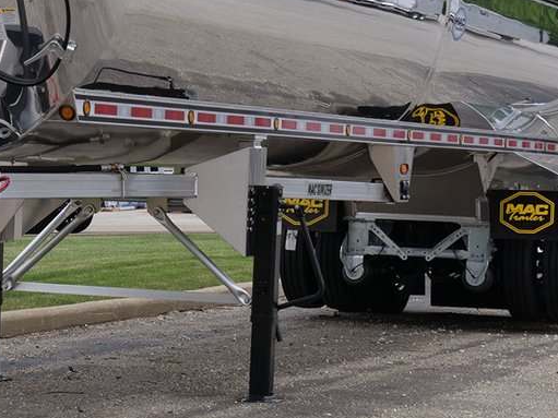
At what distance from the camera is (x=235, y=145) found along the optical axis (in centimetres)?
1010

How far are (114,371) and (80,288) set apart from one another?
0.85 m

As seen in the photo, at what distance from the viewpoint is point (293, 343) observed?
530 inches

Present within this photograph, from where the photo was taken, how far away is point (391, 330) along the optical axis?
578 inches

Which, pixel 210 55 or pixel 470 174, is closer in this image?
pixel 210 55

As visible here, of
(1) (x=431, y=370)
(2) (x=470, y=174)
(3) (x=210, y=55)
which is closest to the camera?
(3) (x=210, y=55)

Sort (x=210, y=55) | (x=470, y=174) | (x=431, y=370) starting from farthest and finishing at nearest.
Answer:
(x=470, y=174) → (x=431, y=370) → (x=210, y=55)

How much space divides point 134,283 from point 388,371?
546cm

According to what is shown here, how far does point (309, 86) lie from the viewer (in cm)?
1058

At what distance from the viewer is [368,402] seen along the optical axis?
33.5 feet

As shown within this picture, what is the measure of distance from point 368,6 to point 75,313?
176 inches

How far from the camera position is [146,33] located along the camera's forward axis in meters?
8.58

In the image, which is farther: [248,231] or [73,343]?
[73,343]

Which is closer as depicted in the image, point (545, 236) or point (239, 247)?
point (239, 247)

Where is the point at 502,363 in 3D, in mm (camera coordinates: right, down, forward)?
(1707, 1185, 12411)

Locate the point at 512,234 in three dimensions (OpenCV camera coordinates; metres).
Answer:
(2.11, 0.22, 14.63)

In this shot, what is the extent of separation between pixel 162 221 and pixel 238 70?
131 centimetres

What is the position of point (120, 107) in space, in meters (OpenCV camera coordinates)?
(-0.86, -0.55, 8.58)

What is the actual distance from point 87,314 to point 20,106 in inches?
236

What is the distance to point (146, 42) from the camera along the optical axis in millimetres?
8614

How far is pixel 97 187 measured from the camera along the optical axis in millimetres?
9350

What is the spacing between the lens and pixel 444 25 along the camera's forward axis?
12.4 m

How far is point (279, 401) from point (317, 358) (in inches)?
94.1
